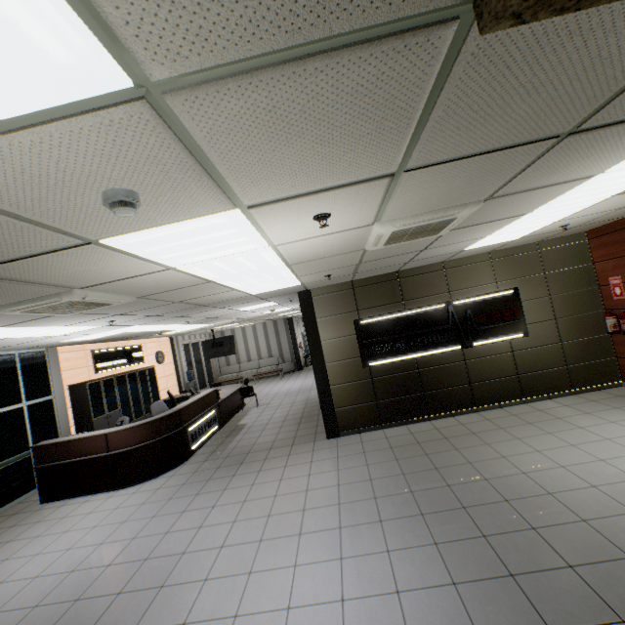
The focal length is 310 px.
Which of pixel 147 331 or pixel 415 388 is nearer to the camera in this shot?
pixel 415 388

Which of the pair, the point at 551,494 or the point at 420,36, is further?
the point at 551,494

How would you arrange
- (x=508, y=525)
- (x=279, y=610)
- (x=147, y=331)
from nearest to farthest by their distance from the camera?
1. (x=279, y=610)
2. (x=508, y=525)
3. (x=147, y=331)

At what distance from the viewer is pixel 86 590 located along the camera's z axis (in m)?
3.62

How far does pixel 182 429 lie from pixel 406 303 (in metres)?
5.90

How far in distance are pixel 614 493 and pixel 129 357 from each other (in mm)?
12406

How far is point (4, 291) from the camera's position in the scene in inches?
106

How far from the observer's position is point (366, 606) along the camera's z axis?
271 centimetres

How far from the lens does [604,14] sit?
1028 millimetres

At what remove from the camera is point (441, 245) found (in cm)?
478

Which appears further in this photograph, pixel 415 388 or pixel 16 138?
pixel 415 388

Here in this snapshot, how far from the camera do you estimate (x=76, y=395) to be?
8484mm

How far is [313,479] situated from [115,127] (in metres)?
5.35

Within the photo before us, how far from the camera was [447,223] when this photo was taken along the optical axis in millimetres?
3199

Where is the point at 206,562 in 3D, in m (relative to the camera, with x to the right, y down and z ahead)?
(-1.24, 2.94, 3.67)

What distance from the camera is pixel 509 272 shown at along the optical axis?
6.68 m

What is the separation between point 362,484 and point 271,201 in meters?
4.37

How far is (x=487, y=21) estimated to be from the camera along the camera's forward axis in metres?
0.87

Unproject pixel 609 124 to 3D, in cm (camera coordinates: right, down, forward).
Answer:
(177, -112, 186)

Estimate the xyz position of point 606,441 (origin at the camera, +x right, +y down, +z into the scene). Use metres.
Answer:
(4.25, 1.87, 4.51)

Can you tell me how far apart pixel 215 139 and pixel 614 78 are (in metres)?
1.78

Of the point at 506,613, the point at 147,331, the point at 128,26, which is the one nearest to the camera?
the point at 128,26

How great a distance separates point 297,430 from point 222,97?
25.3 ft
